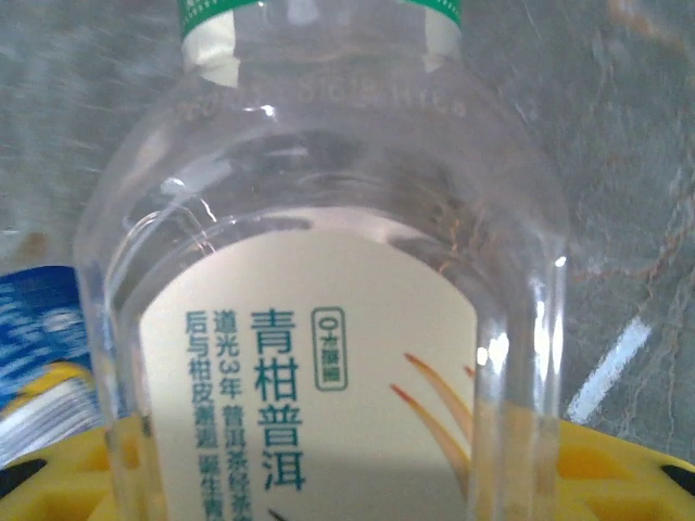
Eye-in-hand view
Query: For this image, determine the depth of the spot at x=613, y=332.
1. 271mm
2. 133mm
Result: 2
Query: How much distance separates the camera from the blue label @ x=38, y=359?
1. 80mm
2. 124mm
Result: 2
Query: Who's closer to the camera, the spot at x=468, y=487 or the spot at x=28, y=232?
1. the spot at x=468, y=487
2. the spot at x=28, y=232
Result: 1
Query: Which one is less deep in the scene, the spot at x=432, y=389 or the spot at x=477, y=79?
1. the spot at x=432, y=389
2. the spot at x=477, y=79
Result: 1
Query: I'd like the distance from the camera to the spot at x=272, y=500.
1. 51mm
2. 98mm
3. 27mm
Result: 1
